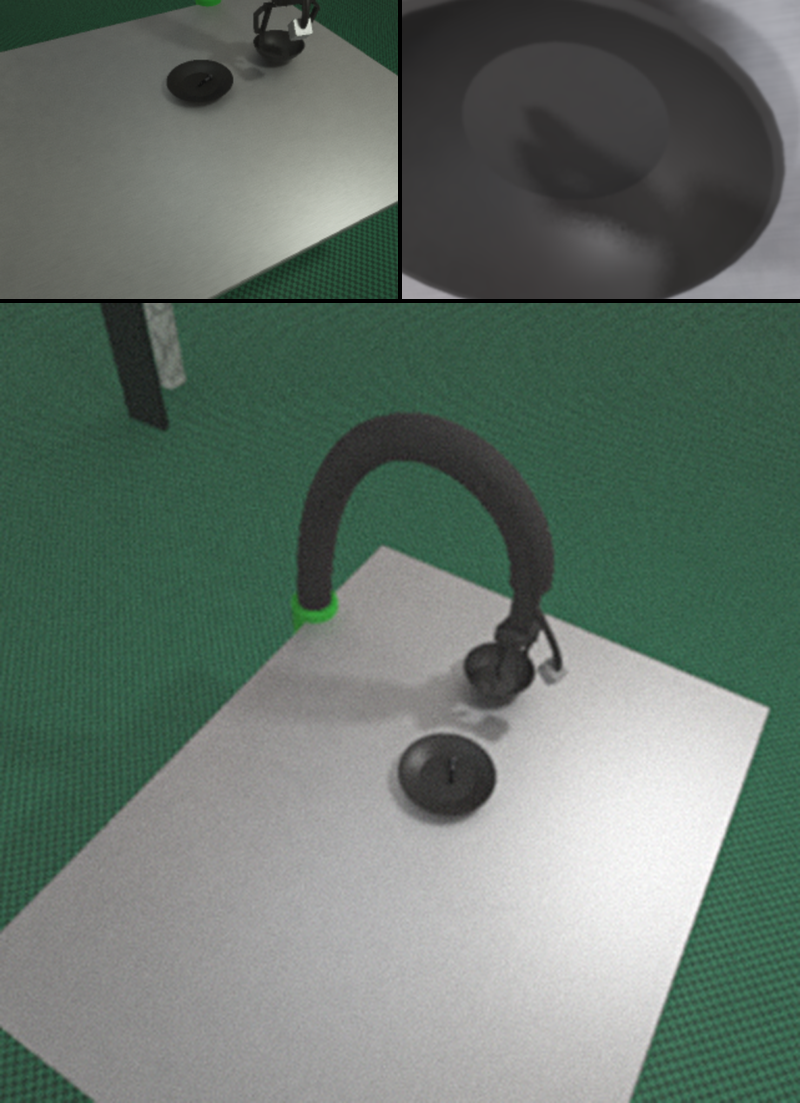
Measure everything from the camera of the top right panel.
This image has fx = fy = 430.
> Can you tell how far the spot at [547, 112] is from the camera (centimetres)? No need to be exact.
14cm
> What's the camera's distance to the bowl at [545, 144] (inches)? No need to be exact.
6in
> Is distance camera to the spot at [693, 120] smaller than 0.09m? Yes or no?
No
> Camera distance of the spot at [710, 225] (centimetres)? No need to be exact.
15cm
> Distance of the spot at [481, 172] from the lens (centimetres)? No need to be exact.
16cm
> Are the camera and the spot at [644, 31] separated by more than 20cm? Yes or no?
No
